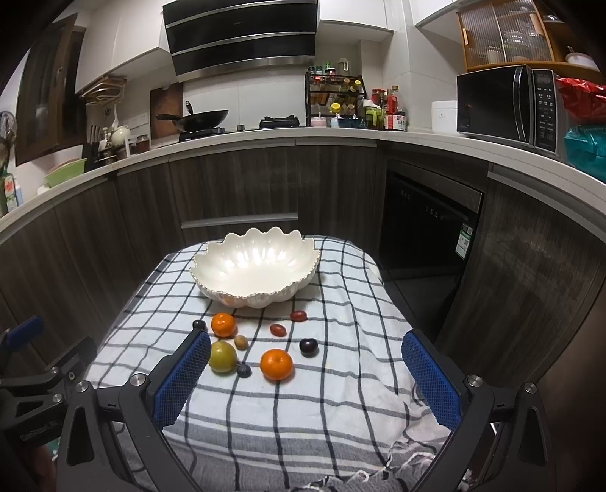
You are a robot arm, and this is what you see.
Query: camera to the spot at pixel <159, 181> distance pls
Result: 90.9 cm.
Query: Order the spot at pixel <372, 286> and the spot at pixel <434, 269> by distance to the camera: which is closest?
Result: The spot at pixel <372, 286>.
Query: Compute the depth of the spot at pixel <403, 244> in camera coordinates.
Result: 85.2 cm.
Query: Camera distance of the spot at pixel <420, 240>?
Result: 71.9 cm.
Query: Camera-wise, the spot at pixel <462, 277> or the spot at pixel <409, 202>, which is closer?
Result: The spot at pixel <462, 277>.
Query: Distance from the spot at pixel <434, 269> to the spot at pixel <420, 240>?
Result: 12.1 cm.
